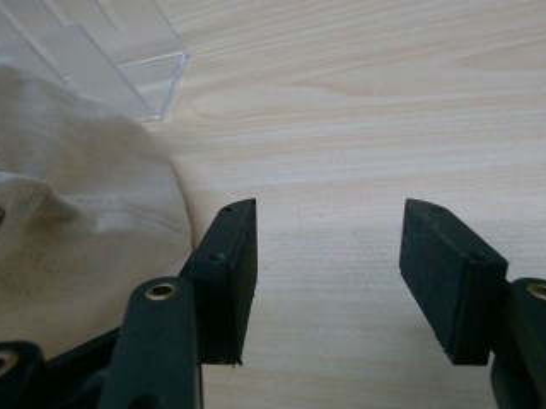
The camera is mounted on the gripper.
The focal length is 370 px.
As for the white cap at <57, 230> and the spot at pixel <458, 126>, the farther away is the spot at pixel <458, 126>.
Taking the spot at pixel <2, 268> as the reference, the spot at pixel <333, 92> is farther away by 3.8 inches.
In this image, the depth of the spot at pixel <405, 307> is roughly 5.1 inches.
From the viewpoint of this photo, the spot at pixel <217, 26> is 10.8 inches away.
The spot at pixel <488, 33> is at a depth of 7.1 inches.
The camera sees the spot at pixel <169, 270> at a depth of 6.2 inches.
A straight line from the white cap at <57, 230> to the spot at pixel <333, 92> would be 5.8 inches long.
